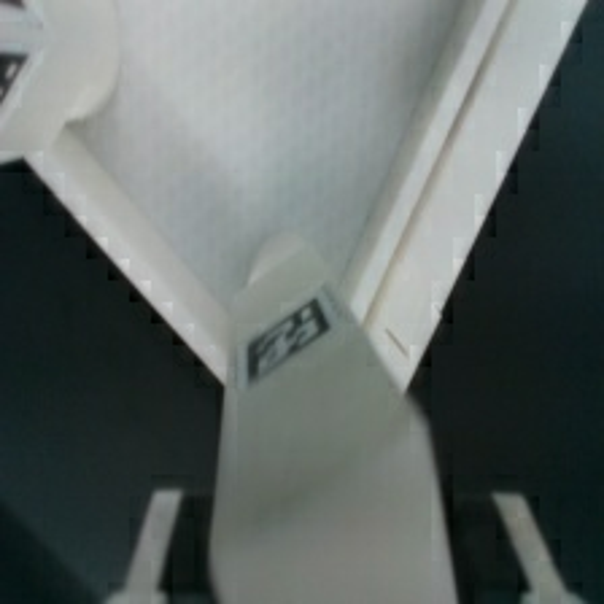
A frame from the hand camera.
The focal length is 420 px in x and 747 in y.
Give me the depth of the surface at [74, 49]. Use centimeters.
~13.0cm.
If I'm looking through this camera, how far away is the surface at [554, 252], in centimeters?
~19.4cm.
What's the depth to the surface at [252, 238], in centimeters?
~18.4cm.
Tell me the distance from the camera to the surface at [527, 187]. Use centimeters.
~18.9cm.
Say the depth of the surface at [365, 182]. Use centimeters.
~18.2cm.
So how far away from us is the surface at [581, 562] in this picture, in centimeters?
~22.0cm.
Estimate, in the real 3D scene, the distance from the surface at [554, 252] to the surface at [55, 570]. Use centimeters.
~25.1cm.
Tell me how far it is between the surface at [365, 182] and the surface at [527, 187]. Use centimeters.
~7.2cm.
